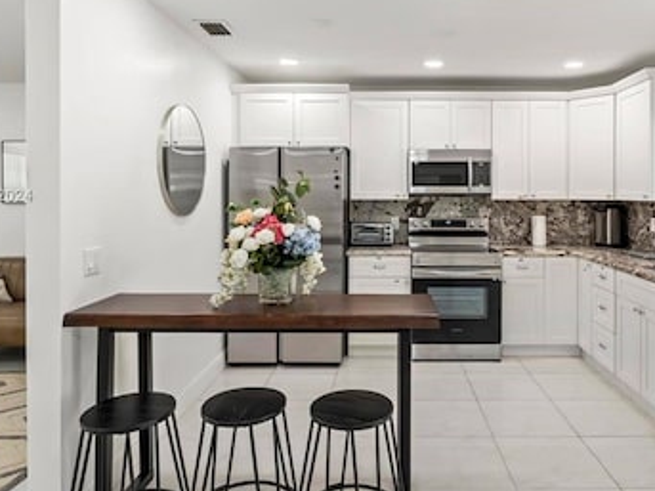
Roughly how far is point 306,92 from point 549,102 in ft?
7.25

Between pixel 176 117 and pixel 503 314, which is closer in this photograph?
pixel 176 117

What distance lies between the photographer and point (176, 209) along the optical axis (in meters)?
3.85

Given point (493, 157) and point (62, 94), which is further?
point (493, 157)

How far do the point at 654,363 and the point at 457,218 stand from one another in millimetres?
2222

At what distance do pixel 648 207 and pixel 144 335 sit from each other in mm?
4126

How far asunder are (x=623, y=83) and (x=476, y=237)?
5.82 ft

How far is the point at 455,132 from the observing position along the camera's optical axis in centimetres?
518

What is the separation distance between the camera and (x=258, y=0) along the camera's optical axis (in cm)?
327

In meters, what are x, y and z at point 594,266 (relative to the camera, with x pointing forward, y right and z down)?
(4.53, 2.17, 0.17)

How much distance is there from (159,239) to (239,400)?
57.5 inches

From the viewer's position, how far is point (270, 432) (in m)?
3.67

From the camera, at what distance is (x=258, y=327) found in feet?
7.99

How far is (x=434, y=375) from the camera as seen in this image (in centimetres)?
465

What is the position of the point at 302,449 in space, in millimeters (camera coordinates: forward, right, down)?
(3402, -117, 1123)

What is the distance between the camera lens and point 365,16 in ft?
11.4

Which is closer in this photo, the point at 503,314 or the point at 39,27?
the point at 39,27

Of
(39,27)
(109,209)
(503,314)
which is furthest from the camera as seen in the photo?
(503,314)

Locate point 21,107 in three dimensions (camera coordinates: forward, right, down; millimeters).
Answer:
(6161, -3007, -1400)

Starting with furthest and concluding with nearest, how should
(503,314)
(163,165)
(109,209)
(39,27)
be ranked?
(503,314) > (163,165) > (109,209) > (39,27)

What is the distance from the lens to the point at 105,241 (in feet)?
9.62

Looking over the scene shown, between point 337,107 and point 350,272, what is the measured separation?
4.79 ft

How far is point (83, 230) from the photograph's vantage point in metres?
2.71
